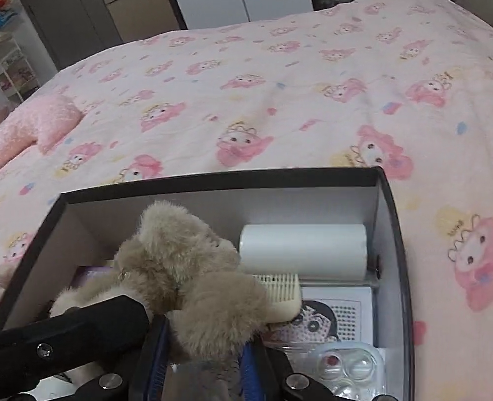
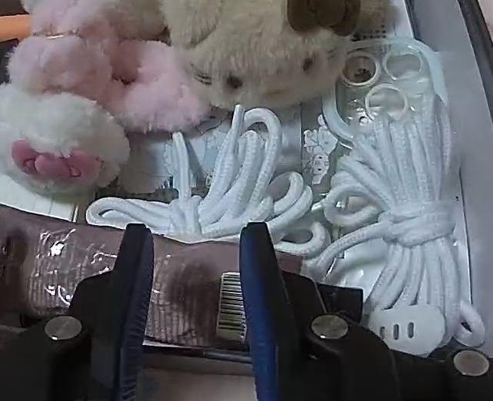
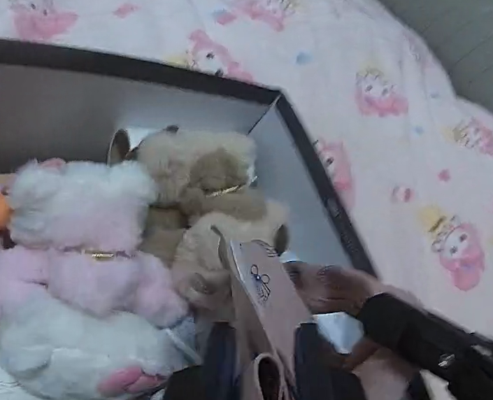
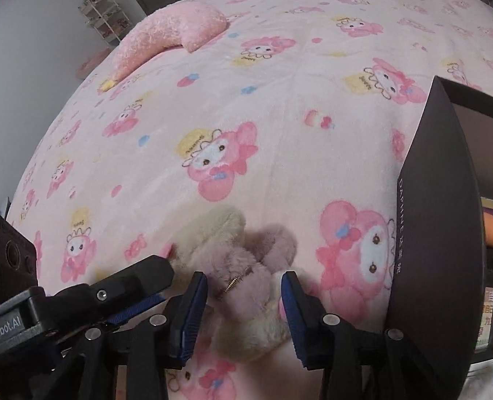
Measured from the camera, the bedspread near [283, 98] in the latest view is 22.1 cm away.
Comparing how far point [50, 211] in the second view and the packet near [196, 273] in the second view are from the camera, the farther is point [50, 211] in the second view.
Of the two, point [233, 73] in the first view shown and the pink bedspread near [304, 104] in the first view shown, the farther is point [233, 73] in the first view shown.
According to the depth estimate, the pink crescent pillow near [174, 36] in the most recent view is 39.5 cm from the camera.
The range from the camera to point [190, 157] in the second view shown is 19.4 cm.
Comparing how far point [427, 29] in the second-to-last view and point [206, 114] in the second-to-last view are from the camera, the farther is point [427, 29] in the second-to-last view.
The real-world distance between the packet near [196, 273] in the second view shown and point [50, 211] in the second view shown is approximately 8.4 cm.
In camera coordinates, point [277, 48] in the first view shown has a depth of 69.4 cm.
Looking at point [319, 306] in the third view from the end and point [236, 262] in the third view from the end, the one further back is point [236, 262] in the third view from the end.
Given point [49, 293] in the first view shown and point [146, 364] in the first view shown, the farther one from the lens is point [49, 293] in the first view shown.
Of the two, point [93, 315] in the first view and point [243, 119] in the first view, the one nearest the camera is point [93, 315] in the first view.
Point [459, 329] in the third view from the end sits 13.5 cm from the camera.
